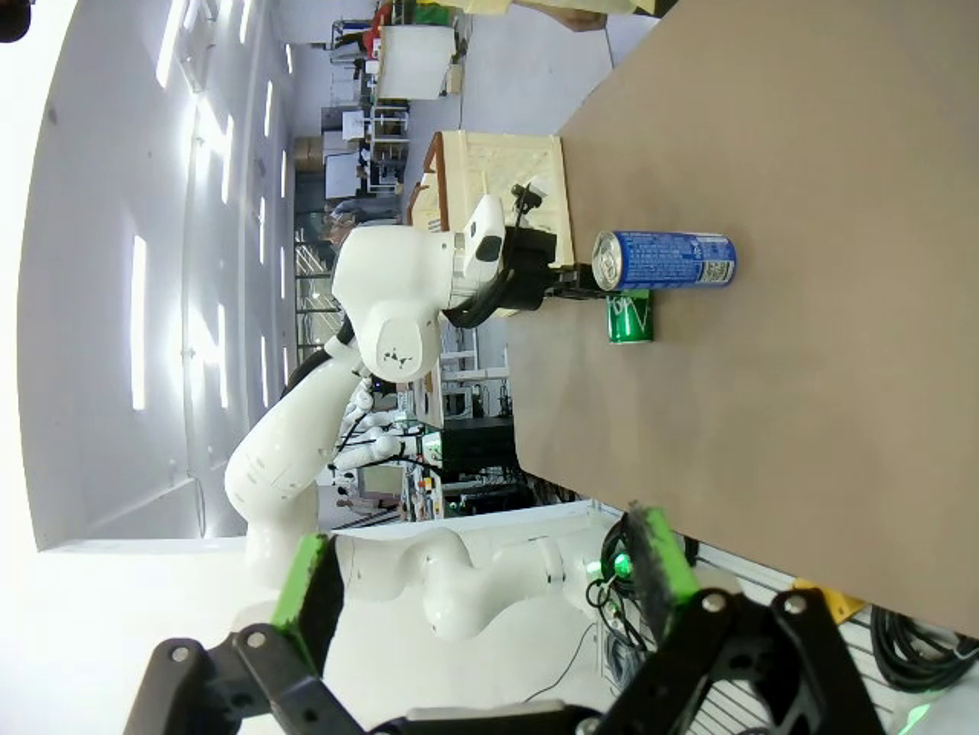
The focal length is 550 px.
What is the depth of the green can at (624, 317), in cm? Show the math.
Real size: about 5.3 cm
Edges: (607, 318), (651, 316)
Size in pixels = sqrt((651 - 607)^2 + (318 - 316)^2) = 44 px
Depth = focal length * real size / size in pixels = 550 * 5.3 / 44 = 66.2 cm
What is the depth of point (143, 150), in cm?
282.5
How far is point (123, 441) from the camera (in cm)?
263.7
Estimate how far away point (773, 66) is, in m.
0.385
